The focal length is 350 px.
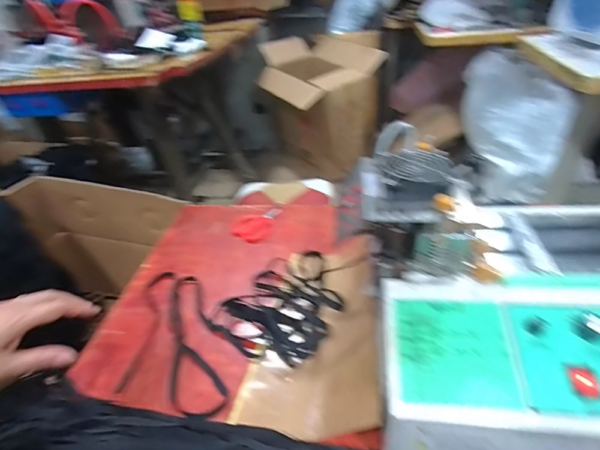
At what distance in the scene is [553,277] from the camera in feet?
1.34

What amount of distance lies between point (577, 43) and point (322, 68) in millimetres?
1136

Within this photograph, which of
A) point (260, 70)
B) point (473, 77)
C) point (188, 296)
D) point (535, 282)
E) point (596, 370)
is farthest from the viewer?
point (260, 70)

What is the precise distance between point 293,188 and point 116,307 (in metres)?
0.72

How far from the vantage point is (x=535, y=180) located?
4.744ft

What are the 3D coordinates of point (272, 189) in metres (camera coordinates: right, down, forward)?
(-0.097, -0.127, 1.255)

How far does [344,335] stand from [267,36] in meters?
1.79

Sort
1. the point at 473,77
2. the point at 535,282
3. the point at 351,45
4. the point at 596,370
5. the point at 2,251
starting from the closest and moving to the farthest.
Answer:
the point at 596,370, the point at 535,282, the point at 2,251, the point at 473,77, the point at 351,45

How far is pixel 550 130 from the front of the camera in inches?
52.92

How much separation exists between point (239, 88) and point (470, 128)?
46.97 inches

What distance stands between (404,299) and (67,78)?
3.997 ft

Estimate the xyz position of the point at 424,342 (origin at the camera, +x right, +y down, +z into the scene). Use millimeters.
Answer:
(135, 127, 383)

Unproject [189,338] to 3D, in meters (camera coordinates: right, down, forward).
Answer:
(-0.184, 0.190, 0.589)

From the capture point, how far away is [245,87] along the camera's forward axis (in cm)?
195.9

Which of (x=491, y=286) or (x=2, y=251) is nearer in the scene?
(x=491, y=286)

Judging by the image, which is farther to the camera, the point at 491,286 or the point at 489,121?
the point at 489,121

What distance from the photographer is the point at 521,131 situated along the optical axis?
142.2 cm

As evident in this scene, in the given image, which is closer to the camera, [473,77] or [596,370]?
[596,370]

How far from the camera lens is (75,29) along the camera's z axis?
4.885 feet

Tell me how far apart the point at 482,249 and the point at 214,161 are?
1.96 m

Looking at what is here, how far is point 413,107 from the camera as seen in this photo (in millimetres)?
2328

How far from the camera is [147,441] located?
1.361 ft

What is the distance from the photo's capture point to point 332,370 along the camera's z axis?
19.68 inches
